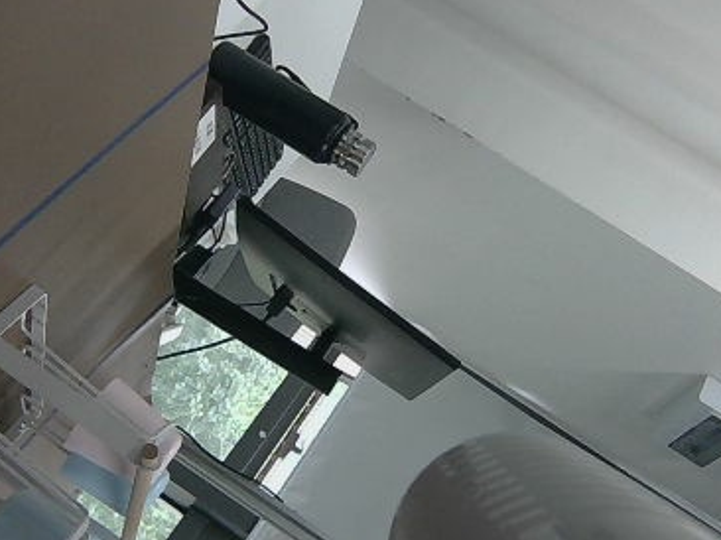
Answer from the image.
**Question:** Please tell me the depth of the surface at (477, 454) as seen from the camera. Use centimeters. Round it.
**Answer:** Somewhere near 24 centimeters.

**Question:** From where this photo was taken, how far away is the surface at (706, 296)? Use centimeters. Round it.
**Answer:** Close to 238 centimeters.

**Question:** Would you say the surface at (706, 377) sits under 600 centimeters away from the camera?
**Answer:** Yes

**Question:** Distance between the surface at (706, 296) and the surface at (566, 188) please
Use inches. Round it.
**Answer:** Approximately 18 inches.

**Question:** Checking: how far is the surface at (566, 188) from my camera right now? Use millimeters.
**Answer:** That's 2393 millimeters.

